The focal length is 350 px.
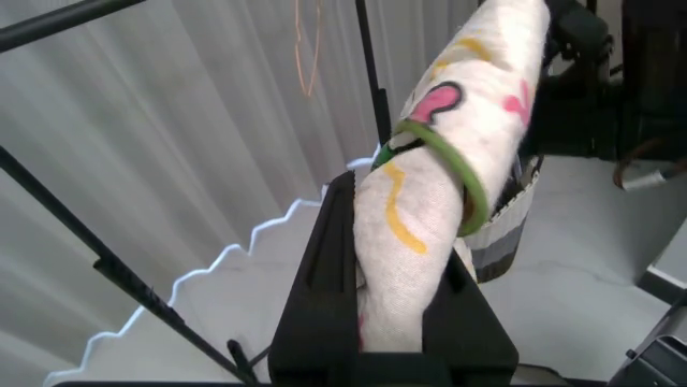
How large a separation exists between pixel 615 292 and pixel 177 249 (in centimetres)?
159.1

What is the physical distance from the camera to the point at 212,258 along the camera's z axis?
1534 mm

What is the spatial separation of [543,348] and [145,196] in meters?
1.408

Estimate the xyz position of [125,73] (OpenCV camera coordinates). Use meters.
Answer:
(-0.643, -0.364, 1.024)

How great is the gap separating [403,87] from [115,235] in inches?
56.02

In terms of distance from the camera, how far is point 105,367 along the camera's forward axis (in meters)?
1.314

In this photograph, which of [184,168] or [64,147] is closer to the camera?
[64,147]

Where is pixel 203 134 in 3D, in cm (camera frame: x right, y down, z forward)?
(-50.0, -22.2, 125.9)

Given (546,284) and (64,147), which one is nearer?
(64,147)

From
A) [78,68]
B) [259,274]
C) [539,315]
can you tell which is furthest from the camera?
[259,274]

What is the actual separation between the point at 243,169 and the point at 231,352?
688 millimetres

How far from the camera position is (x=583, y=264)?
1.216 metres

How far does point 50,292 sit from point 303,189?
1022 mm

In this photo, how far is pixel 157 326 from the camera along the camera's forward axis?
140.0 cm

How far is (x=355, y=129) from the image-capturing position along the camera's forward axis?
169.8cm

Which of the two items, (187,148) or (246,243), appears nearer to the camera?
(187,148)

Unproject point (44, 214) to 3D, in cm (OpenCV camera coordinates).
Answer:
(-92.1, 5.6, 106.7)

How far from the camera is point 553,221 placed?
1.368 meters

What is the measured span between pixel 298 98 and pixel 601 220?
1.270 metres

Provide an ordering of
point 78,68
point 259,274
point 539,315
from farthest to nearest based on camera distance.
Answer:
point 259,274 > point 539,315 > point 78,68

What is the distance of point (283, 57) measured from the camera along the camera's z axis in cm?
129.8

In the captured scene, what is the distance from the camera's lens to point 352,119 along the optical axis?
5.433ft

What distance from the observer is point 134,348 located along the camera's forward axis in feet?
4.418
